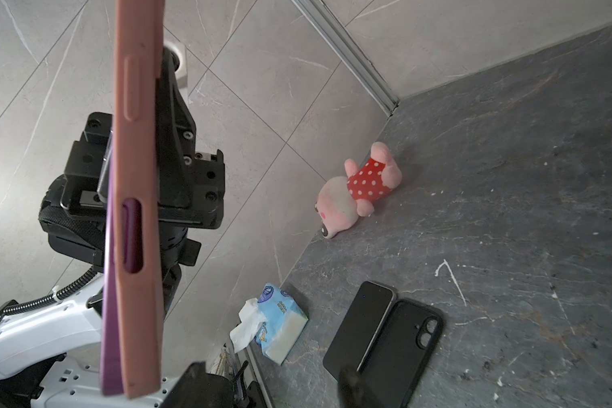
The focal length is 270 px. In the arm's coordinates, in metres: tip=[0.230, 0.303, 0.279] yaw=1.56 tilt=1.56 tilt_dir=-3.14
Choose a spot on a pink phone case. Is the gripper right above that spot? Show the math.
Pink phone case: at (133, 104)
Going straight down, the gripper lands at: (275, 375)
Offset right in the picture ≈ 0.031 m (as if seen from straight overhead; perspective puts the point's pixel left of the landing spot)
Offset up in the picture ≈ 0.024 m
Picture right, in the arm's axes = (cos(yaw), sin(yaw)) = (cos(1.56), sin(1.56)) = (0.011, 1.000)
Picture up, in the arm's axes = (-sin(yaw), cos(yaw)) = (-1.000, 0.011)
Move = offset right * picture right + offset up * picture up = 0.031 * (0.011, 1.000) + 0.024 * (-1.000, 0.011) = (-0.024, 0.031) m
Goal = tip + move = (0.230, 0.303) + (-0.024, 0.031) = (0.206, 0.334) m
Distance to move = sqrt((-0.024)^2 + 0.031^2) = 0.039 m
Lined up (within 0.02 m)? 0.039 >= 0.02, so no
